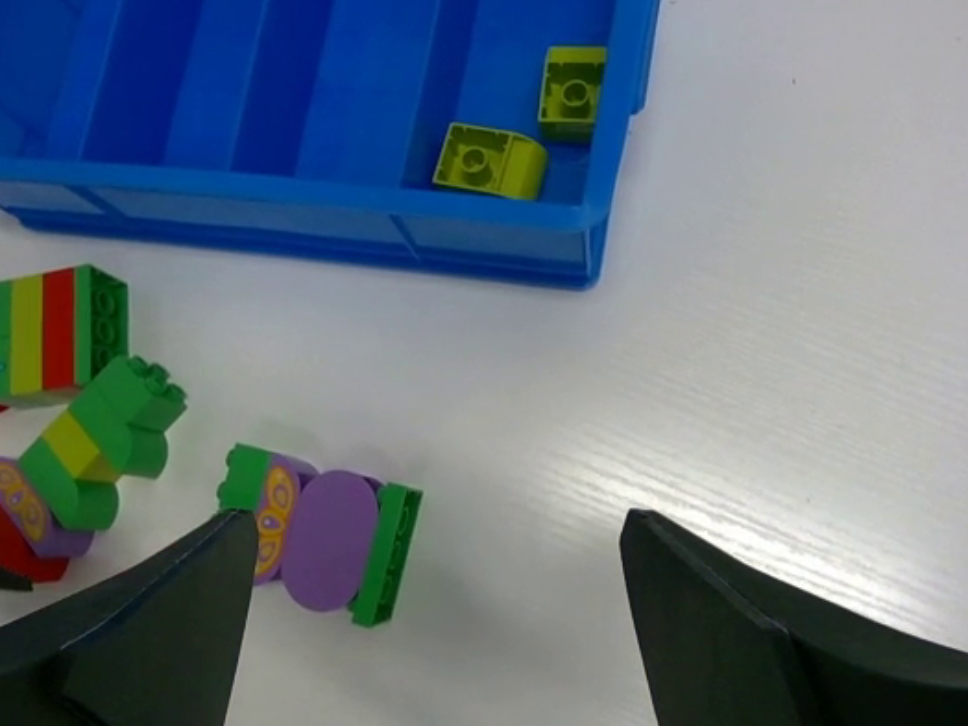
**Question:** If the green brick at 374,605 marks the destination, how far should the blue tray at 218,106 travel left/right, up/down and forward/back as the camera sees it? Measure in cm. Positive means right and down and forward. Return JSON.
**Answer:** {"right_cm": 9.6, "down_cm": 25.4, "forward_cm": -8.9}

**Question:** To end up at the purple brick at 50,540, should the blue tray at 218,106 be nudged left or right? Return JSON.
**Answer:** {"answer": "left"}

